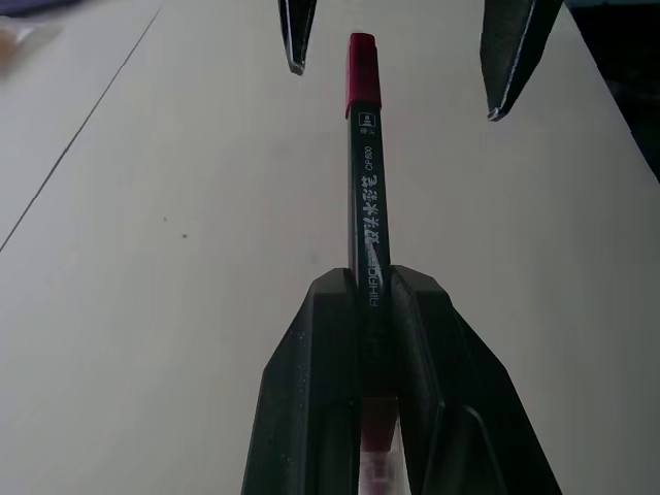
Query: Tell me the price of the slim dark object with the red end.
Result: Can't tell from the photo.
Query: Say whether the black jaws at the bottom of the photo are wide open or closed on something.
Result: They are closed on a slim dark object.
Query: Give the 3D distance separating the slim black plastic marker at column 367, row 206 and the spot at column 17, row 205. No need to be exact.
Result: 25 centimeters
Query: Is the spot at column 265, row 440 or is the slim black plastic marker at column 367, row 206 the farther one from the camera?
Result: the slim black plastic marker at column 367, row 206
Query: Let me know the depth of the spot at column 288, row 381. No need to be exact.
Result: 6 centimeters
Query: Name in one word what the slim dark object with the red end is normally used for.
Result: Writing
